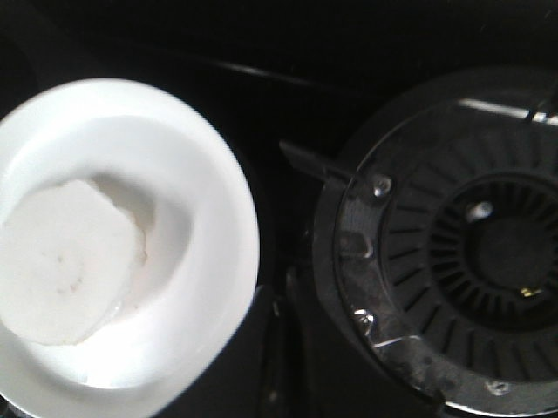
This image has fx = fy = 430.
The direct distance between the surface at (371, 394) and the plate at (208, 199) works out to 16.9 centimetres.
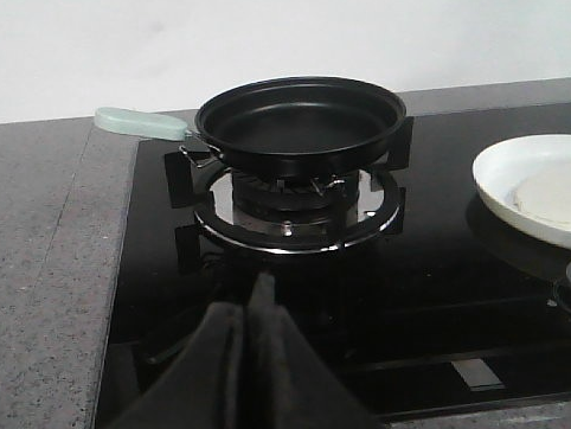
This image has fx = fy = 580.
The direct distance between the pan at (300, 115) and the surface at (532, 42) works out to 41.3 centimetres.
